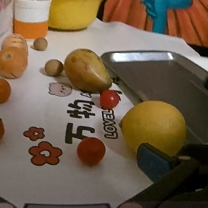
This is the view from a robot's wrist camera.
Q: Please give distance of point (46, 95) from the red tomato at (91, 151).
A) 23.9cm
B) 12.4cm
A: B) 12.4cm
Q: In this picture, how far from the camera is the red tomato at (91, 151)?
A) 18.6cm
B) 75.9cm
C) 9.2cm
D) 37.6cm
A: A) 18.6cm
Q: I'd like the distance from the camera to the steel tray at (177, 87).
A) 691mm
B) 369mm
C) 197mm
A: B) 369mm
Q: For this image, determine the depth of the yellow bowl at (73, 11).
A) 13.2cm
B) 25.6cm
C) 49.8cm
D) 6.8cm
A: C) 49.8cm
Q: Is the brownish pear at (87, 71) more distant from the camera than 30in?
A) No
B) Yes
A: A) No
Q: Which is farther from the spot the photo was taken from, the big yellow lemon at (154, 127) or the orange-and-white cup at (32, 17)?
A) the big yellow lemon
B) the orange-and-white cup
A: B) the orange-and-white cup
